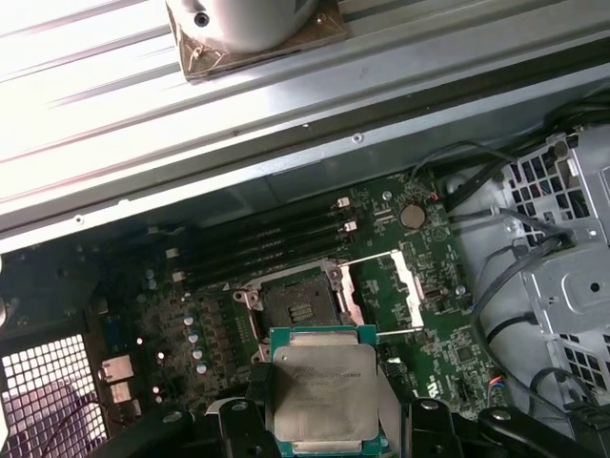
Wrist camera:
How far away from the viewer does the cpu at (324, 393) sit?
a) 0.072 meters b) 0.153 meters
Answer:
b
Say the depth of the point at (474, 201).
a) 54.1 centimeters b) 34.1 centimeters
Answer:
b
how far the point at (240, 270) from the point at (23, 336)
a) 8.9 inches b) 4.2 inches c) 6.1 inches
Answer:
c
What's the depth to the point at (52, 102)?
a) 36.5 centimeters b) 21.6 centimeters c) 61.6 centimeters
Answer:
a
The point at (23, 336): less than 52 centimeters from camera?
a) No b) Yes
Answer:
b
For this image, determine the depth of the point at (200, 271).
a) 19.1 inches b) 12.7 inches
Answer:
b
